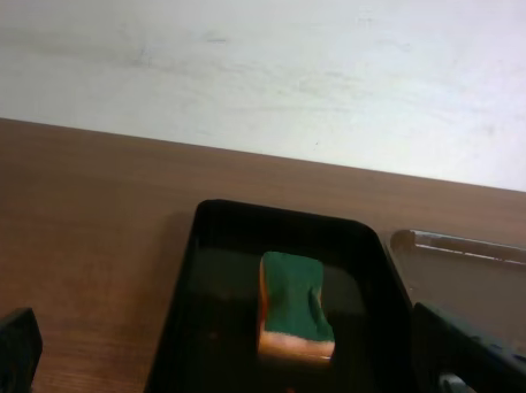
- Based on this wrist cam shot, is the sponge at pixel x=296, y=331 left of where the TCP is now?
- no
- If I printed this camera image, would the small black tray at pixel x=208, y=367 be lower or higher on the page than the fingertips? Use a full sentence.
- In the camera image, the small black tray at pixel x=208, y=367 appears lower than the fingertips.
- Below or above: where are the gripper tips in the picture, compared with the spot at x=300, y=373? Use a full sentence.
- In the picture, the gripper tips are above the spot at x=300, y=373.
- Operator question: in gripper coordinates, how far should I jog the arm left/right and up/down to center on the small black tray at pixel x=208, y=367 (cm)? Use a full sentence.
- The sideways and vertical offset from the gripper's axis to the small black tray at pixel x=208, y=367 is 1.3 cm left and 16.3 cm down.
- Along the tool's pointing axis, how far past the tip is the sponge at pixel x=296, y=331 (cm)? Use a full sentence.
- The approach depth from the fingertips to the sponge at pixel x=296, y=331 is about 13.6 cm.
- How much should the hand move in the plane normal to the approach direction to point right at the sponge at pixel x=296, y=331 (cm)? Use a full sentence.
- Aligning the claw with the sponge at pixel x=296, y=331 in the gripper's frame takes 5.2 cm right and 14.5 cm down.
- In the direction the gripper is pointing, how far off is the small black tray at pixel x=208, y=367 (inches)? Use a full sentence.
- Projected onto the approach axis, the distance from the fingertips to the small black tray at pixel x=208, y=367 comes to 4.7 in.
